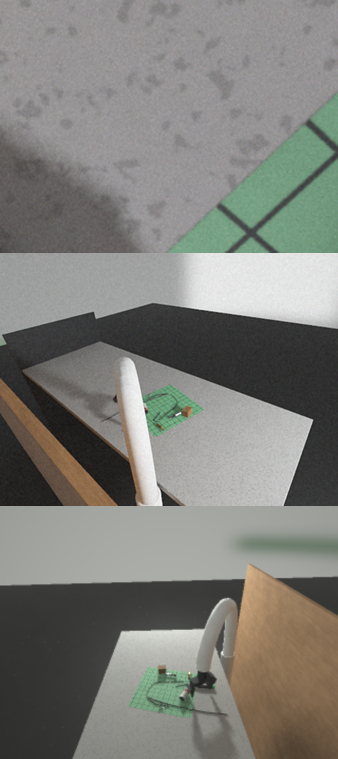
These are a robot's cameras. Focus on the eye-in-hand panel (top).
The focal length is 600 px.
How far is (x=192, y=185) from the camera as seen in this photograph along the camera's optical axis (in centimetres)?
15.0

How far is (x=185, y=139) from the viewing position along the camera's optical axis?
0.15 m

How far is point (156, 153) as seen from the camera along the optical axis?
14.6 centimetres

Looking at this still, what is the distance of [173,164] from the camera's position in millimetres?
148

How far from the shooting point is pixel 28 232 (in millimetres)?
151

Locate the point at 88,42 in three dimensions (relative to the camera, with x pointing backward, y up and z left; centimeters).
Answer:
(-13.5, 1.9, 1.8)

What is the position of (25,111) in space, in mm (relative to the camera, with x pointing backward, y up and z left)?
(-140, 3, 34)

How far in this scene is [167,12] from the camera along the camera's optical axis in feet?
0.44

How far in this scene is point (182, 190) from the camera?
0.15 metres

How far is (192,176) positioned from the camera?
5.88 inches

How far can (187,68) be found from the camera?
13.9cm
